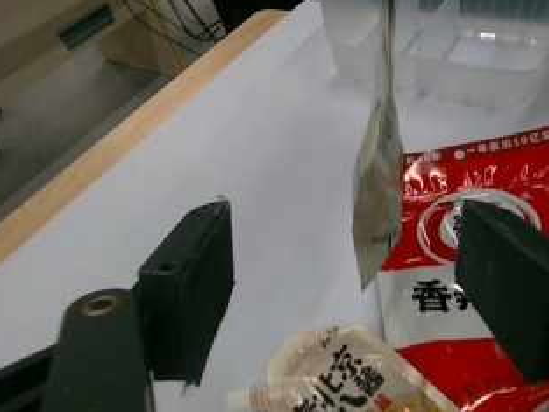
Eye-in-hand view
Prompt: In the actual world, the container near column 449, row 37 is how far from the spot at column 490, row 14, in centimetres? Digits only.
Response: 5.0

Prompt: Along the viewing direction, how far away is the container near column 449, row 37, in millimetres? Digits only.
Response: 441

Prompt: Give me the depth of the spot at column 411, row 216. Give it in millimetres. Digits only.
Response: 298

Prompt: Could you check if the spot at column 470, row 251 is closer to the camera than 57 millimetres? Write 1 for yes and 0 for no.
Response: 0

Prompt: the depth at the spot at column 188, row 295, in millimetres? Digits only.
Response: 74

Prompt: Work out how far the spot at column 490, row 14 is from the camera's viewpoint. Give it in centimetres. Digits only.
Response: 42.6

